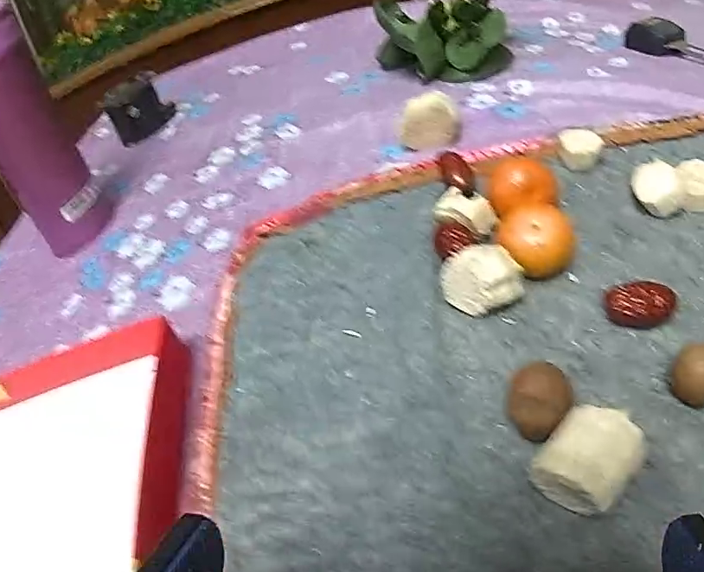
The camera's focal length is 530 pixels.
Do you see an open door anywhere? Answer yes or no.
No
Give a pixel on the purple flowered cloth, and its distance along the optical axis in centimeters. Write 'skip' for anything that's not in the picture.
<242, 160>, 41.1 centimetres
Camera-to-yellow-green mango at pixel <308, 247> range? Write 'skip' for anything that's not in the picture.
skip
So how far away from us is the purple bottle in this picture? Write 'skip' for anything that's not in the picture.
33.4 centimetres
